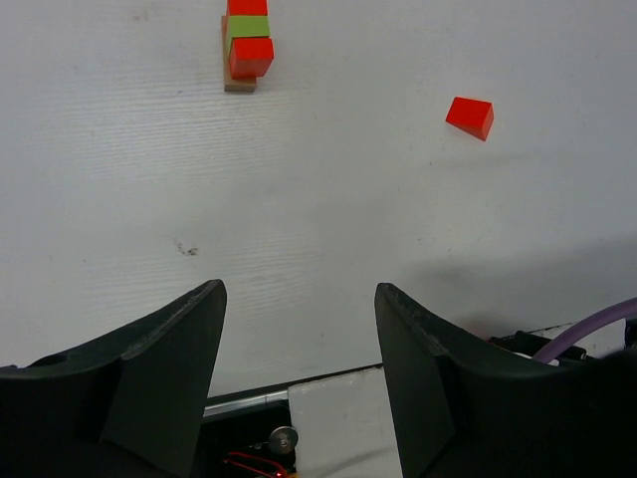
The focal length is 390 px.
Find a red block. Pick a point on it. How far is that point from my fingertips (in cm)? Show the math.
Where the fingertips would meet: at (300, 289), depth ≈ 14.9 cm
Red block: at (470, 115), depth ≈ 35.6 cm
Forward = object depth - fingertip depth = 35.6 - 14.9 = 20.7 cm
Right of the fingertips ≈ 14.9 cm
Down from the fingertips ≈ -13.7 cm
Distance = sqrt(forward^2 + right^2 + down^2) = sqrt(20.7^2 + 14.9^2 + (-13.7)^2) = 29.0 cm
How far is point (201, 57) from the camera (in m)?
0.31
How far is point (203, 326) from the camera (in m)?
0.12
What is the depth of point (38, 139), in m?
0.29
